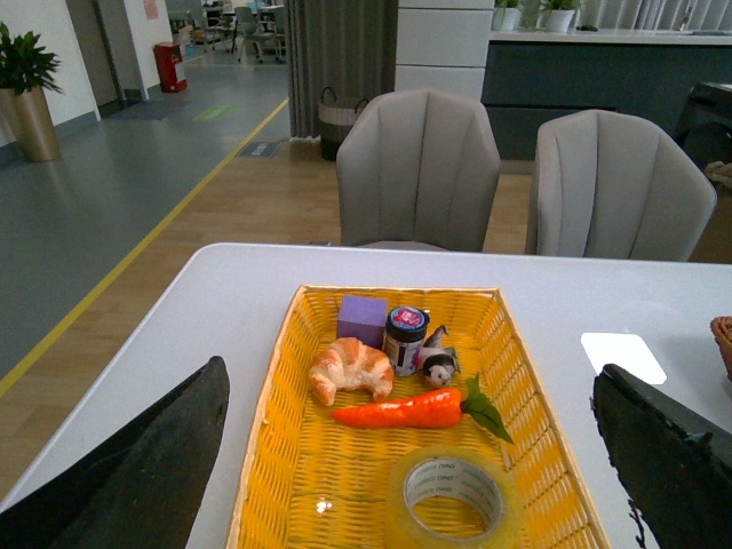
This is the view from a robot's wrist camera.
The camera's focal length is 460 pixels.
the tape at [430, 471] alignment move from the tool axis	5.1 cm to the right, 29.2 cm down
lens-to-tape at [430, 471] distance	41.7 cm
the basket at [305, 460] fingertip range	39.9 cm
